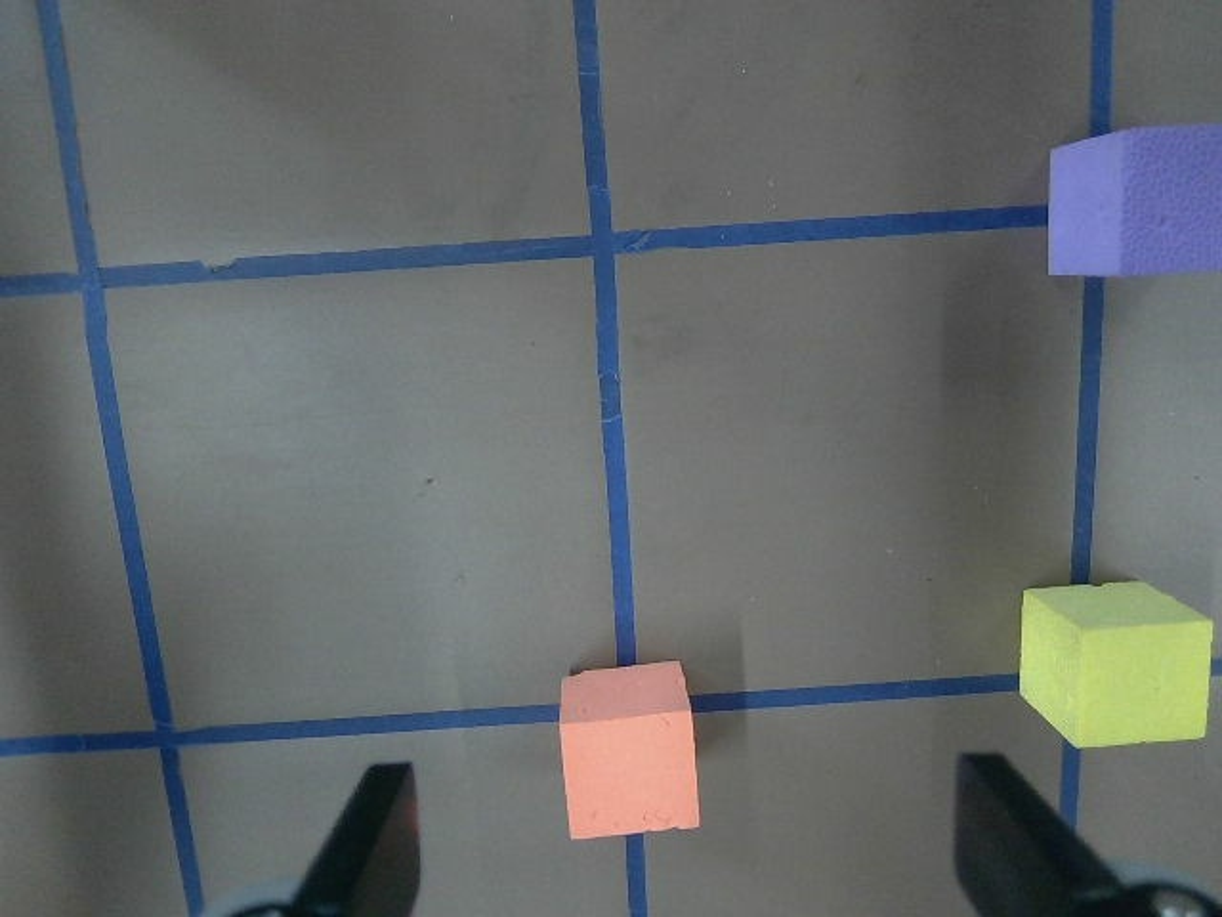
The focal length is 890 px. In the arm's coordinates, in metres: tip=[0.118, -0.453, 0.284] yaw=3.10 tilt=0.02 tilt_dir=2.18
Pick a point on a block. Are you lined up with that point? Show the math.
Block: at (1114, 669)
Where the gripper would land: (632, 499)
Error right in the picture ≈ 0.217 m
Error up in the picture ≈ -0.074 m
Picture right, in the arm's axes = (cos(yaw), sin(yaw)) = (cos(3.10), sin(3.10)) = (-0.999, 0.042)
Picture up, in the arm's axes = (-sin(yaw), cos(yaw)) = (-0.042, -0.999)
Move = error right · picture right + error up · picture up = 0.217 · (-0.999, 0.042) + (-0.074) · (-0.042, -0.999) = (-0.214, 0.083) m
Goal = tip + move = (0.118, -0.453) + (-0.214, 0.083) = (-0.096, -0.370) m
Length of the move = √((-0.214)² + 0.083²) = 0.230 m
Lined up (within 0.02 m)? 0.230 ≥ 0.02, so no
